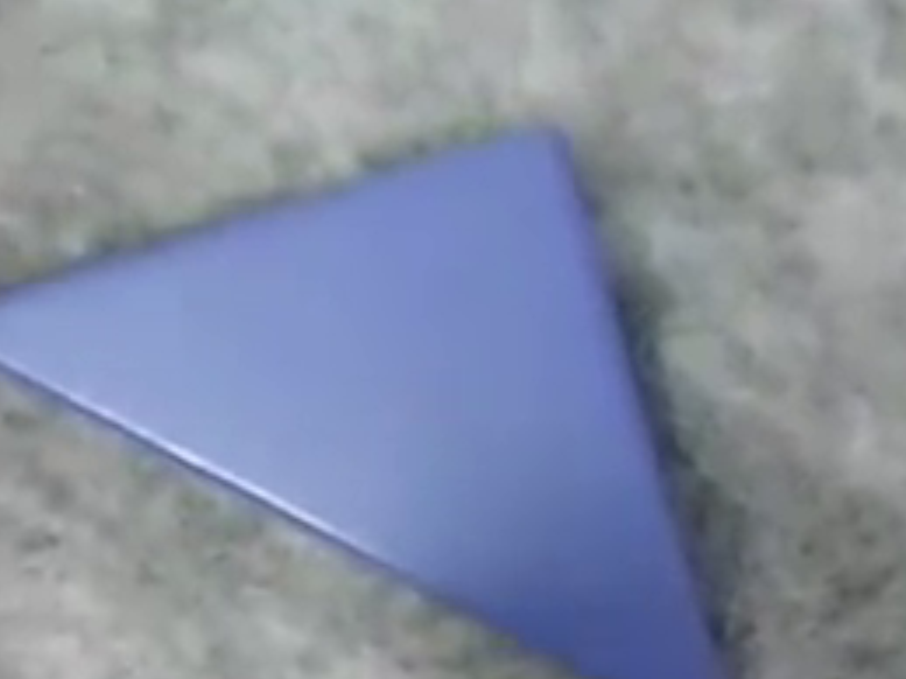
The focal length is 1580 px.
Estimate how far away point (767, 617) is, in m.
0.129
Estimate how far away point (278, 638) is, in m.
0.129
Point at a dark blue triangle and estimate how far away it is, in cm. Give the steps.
Location: (379, 435)
Edge pixels: (325, 537), (537, 131)
Span in the image = √((537 − 325)² + (537 − 131)²) = 458 px
Real span ≈ 3.4 cm
Depth = focal length × real span ÷ span in the image = 1580 × 3.4 ÷ 458 = 11.7 cm
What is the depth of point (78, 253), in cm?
12.3
